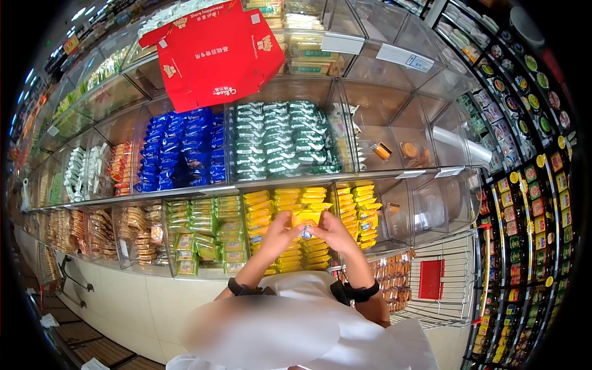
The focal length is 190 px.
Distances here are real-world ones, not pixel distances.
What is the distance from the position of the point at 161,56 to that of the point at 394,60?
54.9 cm

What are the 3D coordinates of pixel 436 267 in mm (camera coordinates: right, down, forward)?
(750, 413, 728)

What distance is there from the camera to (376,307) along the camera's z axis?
0.32 metres

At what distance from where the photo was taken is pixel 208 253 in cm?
57.4

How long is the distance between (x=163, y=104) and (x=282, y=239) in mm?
578

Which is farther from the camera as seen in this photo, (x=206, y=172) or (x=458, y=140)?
(x=458, y=140)

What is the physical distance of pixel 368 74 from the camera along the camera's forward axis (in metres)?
0.64

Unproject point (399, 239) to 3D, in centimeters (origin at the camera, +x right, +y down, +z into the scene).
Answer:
(48.2, 23.3, 76.1)

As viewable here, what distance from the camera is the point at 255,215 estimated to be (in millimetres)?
571

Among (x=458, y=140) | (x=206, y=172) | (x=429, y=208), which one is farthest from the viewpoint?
(x=429, y=208)

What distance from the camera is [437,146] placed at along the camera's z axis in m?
0.70

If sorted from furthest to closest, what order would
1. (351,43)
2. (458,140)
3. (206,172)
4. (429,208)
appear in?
1. (429,208)
2. (458,140)
3. (206,172)
4. (351,43)

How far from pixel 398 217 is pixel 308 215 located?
63.2 centimetres

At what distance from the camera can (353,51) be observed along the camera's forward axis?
338mm

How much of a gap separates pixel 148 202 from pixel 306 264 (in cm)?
63.9

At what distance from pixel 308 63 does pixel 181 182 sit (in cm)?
46.1

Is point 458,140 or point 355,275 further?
point 458,140

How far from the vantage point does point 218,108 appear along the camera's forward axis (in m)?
0.52

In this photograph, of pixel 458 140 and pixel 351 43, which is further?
pixel 458 140

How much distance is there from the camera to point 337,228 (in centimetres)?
37.6

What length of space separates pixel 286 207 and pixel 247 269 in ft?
0.92

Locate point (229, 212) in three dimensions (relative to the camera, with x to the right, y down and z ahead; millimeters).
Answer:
(-211, 75, 586)

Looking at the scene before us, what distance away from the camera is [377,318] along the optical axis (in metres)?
0.30
